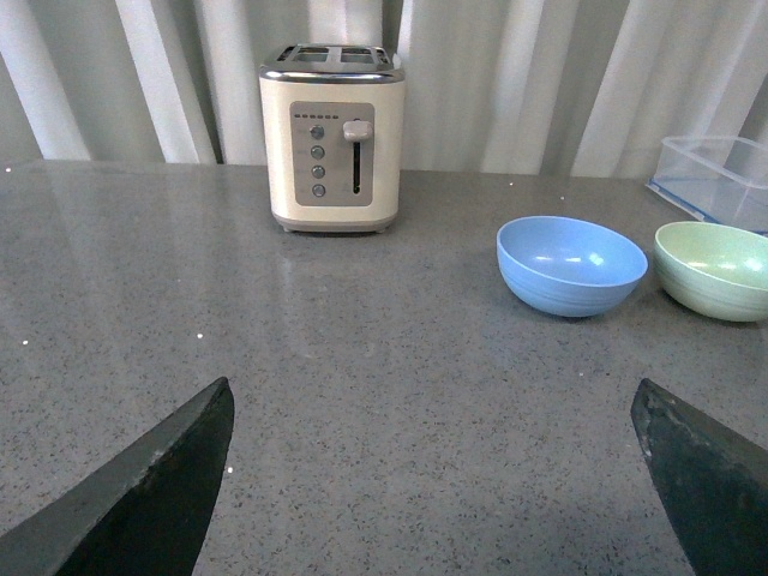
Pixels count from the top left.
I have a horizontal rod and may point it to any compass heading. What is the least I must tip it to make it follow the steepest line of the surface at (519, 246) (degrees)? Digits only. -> 63
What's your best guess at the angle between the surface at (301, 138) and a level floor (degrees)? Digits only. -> 89
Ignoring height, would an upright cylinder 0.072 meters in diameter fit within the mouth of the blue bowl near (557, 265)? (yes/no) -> Yes.
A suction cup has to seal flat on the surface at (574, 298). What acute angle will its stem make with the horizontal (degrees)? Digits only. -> 18
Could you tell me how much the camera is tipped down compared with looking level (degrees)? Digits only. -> 32
